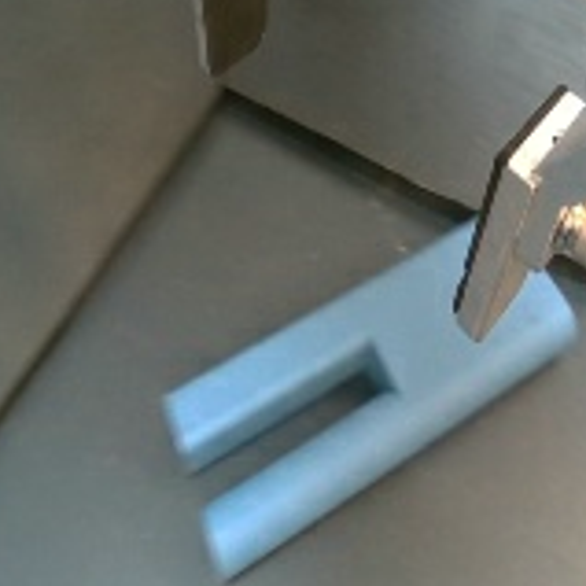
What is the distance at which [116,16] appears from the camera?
0.842ft

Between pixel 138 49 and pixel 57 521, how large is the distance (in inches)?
6.12

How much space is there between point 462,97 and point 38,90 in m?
0.180

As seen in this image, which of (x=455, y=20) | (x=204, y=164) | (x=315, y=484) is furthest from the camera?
(x=204, y=164)

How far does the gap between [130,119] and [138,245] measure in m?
0.042

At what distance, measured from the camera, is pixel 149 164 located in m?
0.265

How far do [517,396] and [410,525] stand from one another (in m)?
0.061

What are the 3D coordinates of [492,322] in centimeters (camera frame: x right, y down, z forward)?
(4.7, 0.5, 13.6)

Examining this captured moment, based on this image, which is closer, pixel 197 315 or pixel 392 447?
pixel 392 447

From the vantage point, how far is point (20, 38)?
22.9 centimetres

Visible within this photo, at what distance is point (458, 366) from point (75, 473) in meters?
0.144

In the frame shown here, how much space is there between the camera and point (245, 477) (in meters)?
0.215

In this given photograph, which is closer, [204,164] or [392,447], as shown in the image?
[392,447]

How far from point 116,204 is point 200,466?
0.099 m

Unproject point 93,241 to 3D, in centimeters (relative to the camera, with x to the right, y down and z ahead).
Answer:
(-8.5, -1.7, 24.7)

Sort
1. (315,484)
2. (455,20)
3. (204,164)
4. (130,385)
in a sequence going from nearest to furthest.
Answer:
(315,484)
(130,385)
(455,20)
(204,164)

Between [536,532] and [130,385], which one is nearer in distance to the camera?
[536,532]

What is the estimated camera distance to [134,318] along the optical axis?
24.5 centimetres

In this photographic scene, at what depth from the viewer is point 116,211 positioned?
254mm

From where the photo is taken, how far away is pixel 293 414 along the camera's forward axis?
0.225 meters

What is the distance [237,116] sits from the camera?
0.297 meters

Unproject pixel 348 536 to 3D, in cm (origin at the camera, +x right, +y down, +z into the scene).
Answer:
(2.0, 6.4, 20.5)

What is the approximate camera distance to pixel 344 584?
0.198 m
